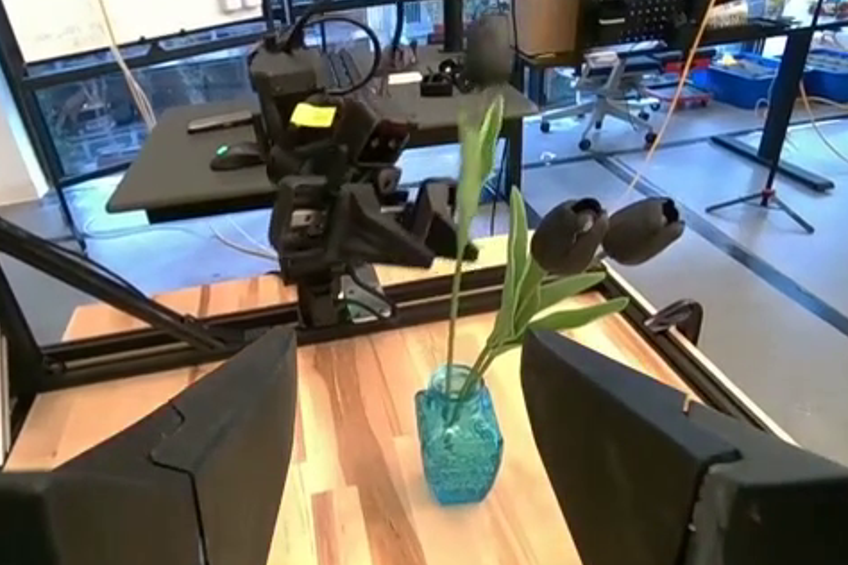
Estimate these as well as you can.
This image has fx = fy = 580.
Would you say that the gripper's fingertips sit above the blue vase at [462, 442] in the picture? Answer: Yes.
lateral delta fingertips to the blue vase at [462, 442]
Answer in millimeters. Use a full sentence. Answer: To line the gripper up with the blue vase at [462, 442], it needs to move 68 mm to the right.
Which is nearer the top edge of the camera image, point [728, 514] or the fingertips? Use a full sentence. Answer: The fingertips are closer to the top edge than point [728, 514].
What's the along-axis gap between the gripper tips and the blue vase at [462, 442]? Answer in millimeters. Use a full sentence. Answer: Only counting the approach direction, the blue vase at [462, 442] is forward of the fingertip plane by 290 mm.
